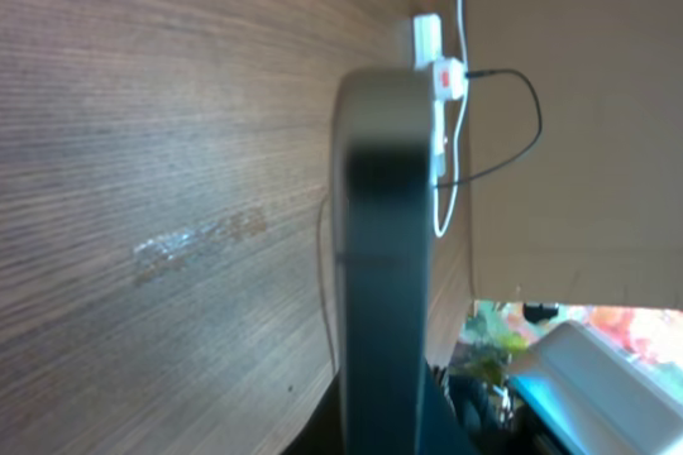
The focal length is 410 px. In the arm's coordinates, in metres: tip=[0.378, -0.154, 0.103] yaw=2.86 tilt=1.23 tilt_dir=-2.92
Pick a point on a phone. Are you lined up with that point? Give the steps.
Phone: pixel (385, 254)
Where the gripper would land if it went straight down: (61, 325)
Offset right in the picture ≈ -0.043 m (measured parallel to the ground, though from here the point appears right of the landing spot)
Offset up in the picture ≈ 0.029 m
Picture right, in the arm's axes = (cos(yaw), sin(yaw)) = (cos(2.86), sin(2.86)) = (-0.961, 0.278)
Picture up, in the arm's axes = (-sin(yaw), cos(yaw)) = (-0.278, -0.961)
Move = offset right · picture right + offset up · picture up = -0.043 · (-0.961, 0.278) + 0.029 · (-0.278, -0.961) = (0.033, -0.040) m
Goal = tip + move = (0.378, -0.154) + (0.033, -0.040) = (0.411, -0.194) m
Length of the move = √(0.033² + (-0.040)²) = 0.052 m
Lined up (within 0.02 m)? 0.052 ≥ 0.02, so no
